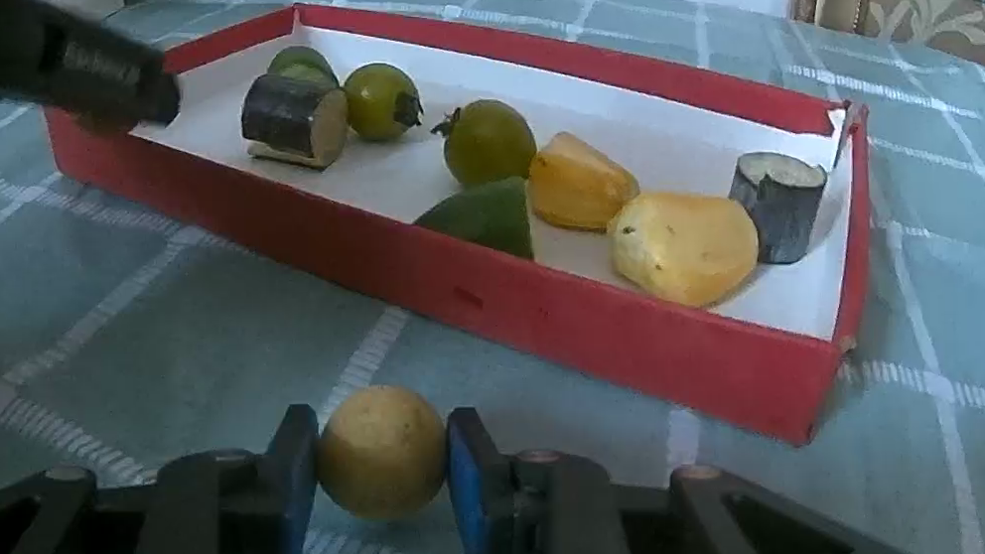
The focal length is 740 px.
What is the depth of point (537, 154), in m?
0.270
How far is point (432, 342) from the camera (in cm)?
21.5
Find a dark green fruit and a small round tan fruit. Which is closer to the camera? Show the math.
Dark green fruit: pixel (383, 98), depth ≈ 30.5 cm
Small round tan fruit: pixel (383, 444), depth ≈ 12.4 cm
Compare the depths: 12.4 < 30.5
Closer: small round tan fruit
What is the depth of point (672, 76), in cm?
32.7
